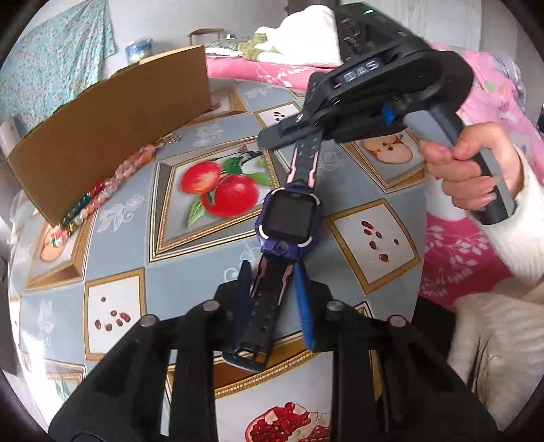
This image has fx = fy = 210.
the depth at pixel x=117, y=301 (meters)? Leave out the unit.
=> 0.108
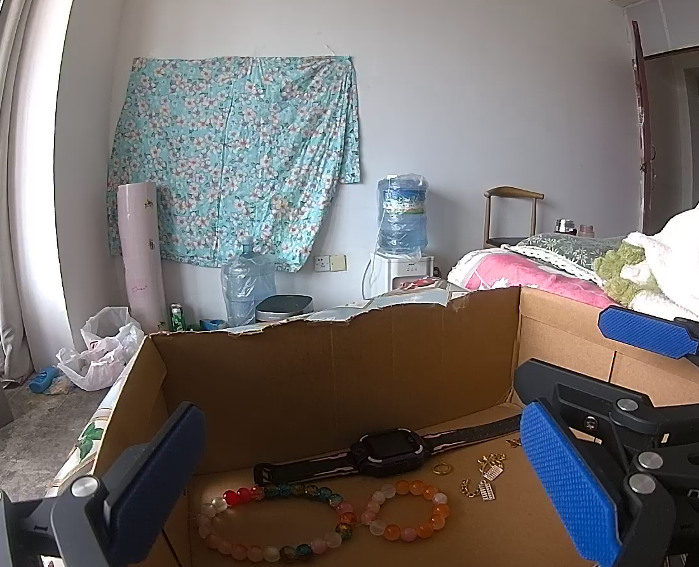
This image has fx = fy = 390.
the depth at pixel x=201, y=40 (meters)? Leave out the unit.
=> 1.706
